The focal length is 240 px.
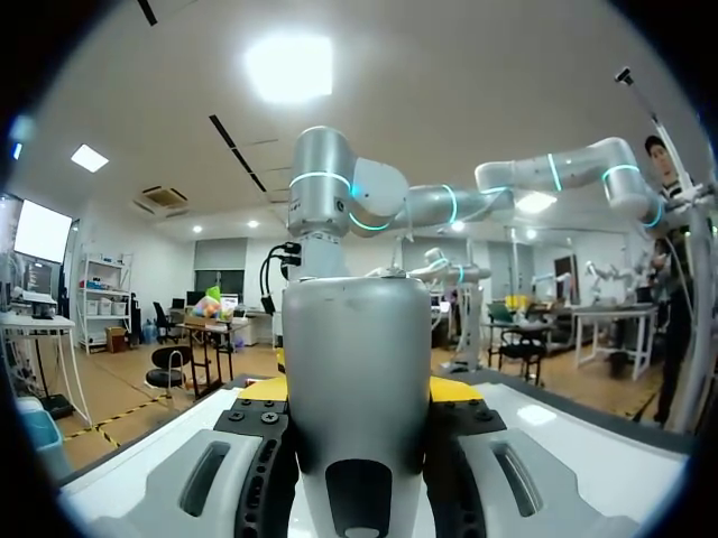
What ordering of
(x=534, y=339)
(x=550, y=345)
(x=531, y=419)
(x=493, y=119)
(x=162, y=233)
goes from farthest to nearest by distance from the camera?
(x=162, y=233), (x=550, y=345), (x=534, y=339), (x=493, y=119), (x=531, y=419)

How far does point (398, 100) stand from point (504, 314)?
219.9 cm

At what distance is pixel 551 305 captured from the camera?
2.923 metres

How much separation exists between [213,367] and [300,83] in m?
3.229

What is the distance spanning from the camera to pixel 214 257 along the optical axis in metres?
4.669

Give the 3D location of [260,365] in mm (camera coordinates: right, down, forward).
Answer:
(-1586, 1358, 3215)

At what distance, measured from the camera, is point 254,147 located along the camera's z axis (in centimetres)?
213.7

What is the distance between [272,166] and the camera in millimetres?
2576

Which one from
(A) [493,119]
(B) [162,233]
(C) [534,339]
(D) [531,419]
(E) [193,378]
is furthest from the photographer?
(B) [162,233]

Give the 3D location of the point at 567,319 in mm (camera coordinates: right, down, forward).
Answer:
(3815, 804, 3209)

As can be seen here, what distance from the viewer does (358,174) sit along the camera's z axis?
0.355m

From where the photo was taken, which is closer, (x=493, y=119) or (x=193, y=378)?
(x=193, y=378)

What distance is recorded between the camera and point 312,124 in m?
1.924

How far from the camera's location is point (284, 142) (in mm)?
2160

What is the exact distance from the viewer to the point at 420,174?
291.1 cm

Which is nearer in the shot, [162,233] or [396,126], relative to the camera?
[396,126]

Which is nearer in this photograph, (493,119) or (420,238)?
(493,119)

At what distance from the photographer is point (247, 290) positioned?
186.95 inches

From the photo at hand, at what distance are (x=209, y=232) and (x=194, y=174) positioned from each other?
246.0cm

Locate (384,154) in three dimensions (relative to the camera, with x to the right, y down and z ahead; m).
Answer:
(0.228, -1.427, 2.479)

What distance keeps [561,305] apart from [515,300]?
1019 mm

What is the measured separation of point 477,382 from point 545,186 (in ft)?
1.679

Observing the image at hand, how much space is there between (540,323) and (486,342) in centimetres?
179.6
